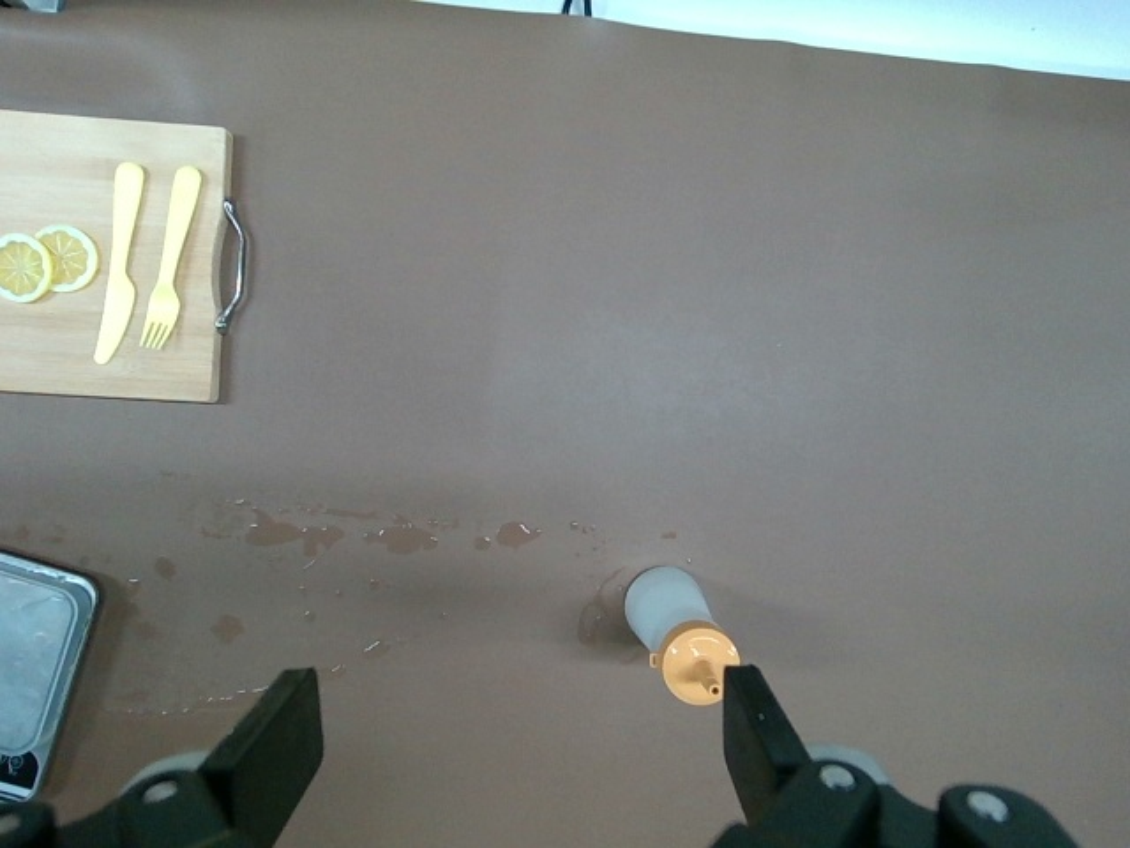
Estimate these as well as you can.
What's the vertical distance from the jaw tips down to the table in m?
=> 0.449
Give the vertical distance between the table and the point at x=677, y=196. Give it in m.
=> 0.000
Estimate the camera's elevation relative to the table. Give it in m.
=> 0.612
